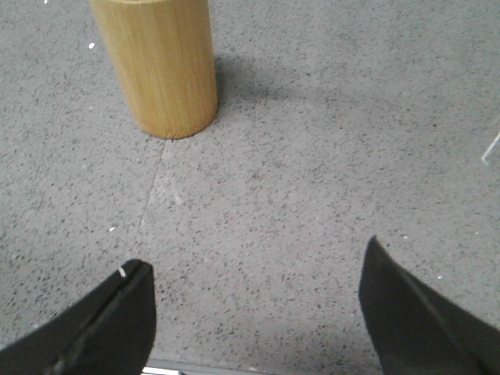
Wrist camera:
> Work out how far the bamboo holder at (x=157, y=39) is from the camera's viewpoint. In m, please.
0.257m.
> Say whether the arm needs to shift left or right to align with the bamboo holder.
I'd say left.
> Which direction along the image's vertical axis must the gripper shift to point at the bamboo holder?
It's up.
